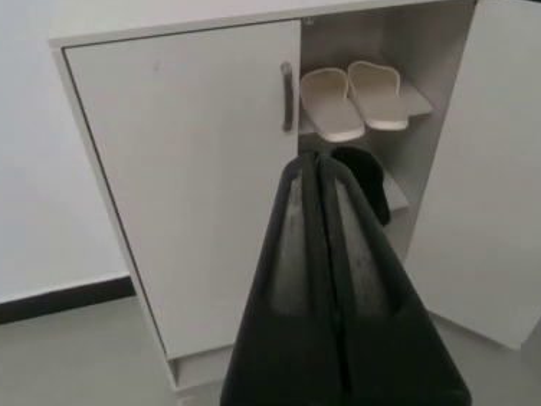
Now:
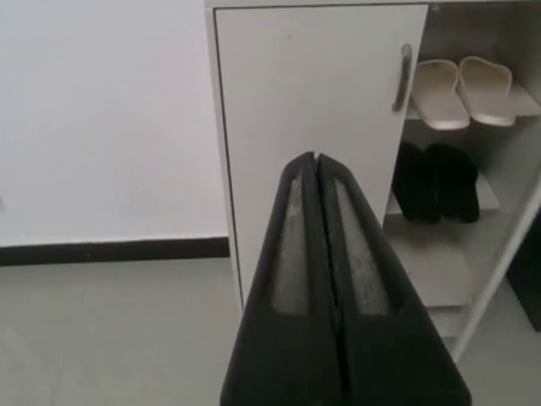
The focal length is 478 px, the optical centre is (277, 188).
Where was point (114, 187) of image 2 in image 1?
[2, 243]
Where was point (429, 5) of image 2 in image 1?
[301, 19]
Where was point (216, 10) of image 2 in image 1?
[65, 50]
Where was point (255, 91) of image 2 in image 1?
[129, 130]
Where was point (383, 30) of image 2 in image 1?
[257, 51]
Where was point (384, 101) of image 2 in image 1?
[273, 122]
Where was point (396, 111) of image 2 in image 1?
[287, 131]
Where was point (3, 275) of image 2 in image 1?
out of view
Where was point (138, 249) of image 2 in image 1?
[44, 303]
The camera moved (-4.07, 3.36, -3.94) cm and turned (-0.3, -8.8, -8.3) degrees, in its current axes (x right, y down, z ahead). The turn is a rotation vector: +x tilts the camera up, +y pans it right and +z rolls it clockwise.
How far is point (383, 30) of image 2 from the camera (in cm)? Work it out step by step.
Same point in image 1: (257, 51)
Lens distortion: small
Corrected for the turn = (257, 51) rotated by (0.3, 8.8, 8.3) degrees = (351, 51)
Shift in x = 351 - 383 = -32 px
Pixels from centre = 351 - 277 = 74 px
Depth = (focal length × move right - pixels from centre × move ahead) / shift = (478 × (-4.07) - 74 × (-3.94)) / (-32) = (-1945.46 - (-291.56)) / (-32) = -1653.9 / (-32) = 51.7 cm
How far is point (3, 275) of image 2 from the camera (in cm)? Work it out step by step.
Same point in image 1: out of view, so can't triangulate
Depth by eye ≈ 109.7 cm
